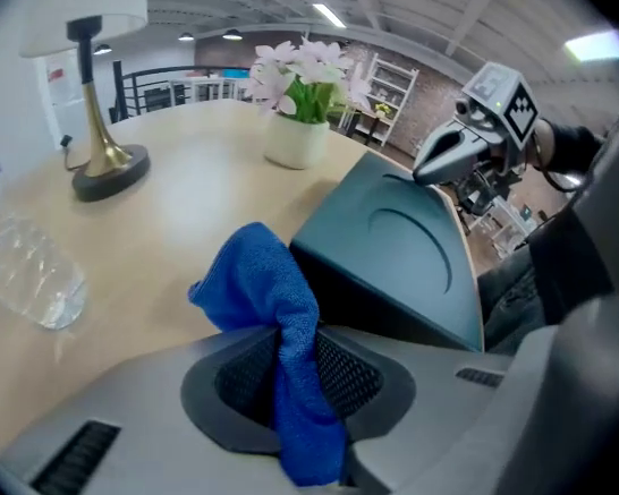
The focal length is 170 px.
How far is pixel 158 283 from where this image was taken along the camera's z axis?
110 mm

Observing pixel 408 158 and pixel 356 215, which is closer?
pixel 356 215

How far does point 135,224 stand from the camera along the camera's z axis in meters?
0.130

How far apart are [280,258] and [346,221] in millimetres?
51

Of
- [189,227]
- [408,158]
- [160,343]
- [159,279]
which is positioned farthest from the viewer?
[408,158]

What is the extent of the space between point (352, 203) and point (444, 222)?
0.124m

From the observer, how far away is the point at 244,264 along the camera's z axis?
0.099m

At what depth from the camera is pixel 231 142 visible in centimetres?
29.0

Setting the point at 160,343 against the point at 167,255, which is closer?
the point at 160,343

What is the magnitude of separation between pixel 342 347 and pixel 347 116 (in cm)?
465.7

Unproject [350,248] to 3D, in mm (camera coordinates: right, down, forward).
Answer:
(24, 1, 100)

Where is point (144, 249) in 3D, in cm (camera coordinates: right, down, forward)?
(-15.6, 0.4, 12.1)

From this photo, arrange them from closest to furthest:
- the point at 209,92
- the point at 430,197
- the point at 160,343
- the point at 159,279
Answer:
1. the point at 160,343
2. the point at 159,279
3. the point at 430,197
4. the point at 209,92

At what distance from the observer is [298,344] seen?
85 mm

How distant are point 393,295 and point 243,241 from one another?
9.4 centimetres

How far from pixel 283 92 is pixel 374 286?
0.823 feet

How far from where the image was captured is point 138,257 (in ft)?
0.376

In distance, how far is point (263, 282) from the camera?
0.321ft

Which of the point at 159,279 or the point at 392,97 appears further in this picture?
the point at 392,97

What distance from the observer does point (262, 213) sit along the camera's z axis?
19.4 centimetres

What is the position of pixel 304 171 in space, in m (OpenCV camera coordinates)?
(-0.007, -0.133, 0.283)

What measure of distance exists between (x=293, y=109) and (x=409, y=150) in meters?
4.921

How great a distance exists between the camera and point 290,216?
204 millimetres
